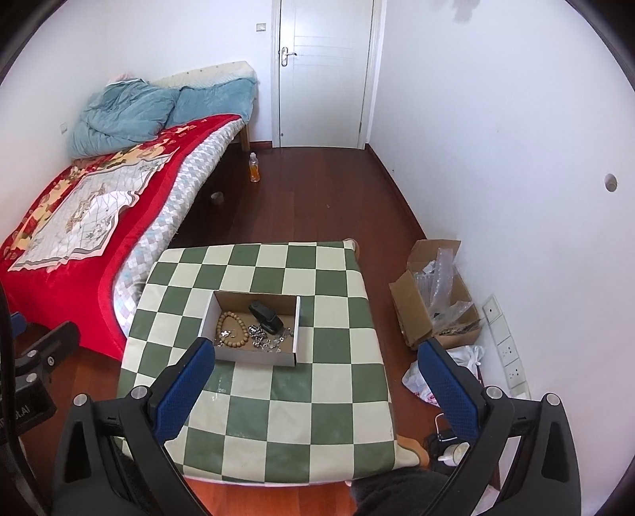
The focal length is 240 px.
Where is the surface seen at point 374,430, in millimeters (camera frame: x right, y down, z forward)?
(104, 286, 359)

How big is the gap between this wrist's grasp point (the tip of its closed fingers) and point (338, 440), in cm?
34.0

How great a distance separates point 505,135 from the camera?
56.6 cm

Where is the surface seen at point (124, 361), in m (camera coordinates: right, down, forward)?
(-0.430, 0.204, 0.395)

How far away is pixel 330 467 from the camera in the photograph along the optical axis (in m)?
0.313

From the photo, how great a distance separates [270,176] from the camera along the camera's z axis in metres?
1.790

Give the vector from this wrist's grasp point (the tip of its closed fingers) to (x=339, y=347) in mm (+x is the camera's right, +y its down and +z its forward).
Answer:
(47, 118, 340)

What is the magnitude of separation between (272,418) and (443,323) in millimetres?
763

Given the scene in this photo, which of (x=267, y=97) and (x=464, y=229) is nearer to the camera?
(x=464, y=229)

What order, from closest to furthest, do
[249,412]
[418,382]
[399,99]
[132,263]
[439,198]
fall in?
[249,412] → [132,263] → [418,382] → [439,198] → [399,99]

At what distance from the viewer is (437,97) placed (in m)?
0.928

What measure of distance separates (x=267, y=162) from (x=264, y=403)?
2.006m

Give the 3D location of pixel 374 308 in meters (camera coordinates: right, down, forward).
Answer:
(0.262, 0.170, 1.059)

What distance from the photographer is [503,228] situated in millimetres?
672

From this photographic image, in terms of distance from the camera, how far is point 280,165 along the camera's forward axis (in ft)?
6.324

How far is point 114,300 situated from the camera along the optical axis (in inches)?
18.75

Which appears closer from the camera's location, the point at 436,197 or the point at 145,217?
the point at 145,217

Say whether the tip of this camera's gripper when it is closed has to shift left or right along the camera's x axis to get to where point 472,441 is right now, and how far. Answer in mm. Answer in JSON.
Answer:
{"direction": "right", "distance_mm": 51}

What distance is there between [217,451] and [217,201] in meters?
1.502

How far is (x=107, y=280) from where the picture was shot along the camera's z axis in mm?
470

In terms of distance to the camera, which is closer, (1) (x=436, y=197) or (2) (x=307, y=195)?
(1) (x=436, y=197)

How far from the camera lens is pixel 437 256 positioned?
93.3 centimetres

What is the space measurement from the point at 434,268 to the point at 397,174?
3.087 feet

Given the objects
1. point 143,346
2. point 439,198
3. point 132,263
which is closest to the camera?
point 143,346

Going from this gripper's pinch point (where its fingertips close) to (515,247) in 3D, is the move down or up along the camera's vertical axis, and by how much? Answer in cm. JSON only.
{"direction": "up", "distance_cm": 11.0}

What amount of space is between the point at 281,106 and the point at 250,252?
192.8cm

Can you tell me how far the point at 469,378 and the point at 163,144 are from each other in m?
1.742
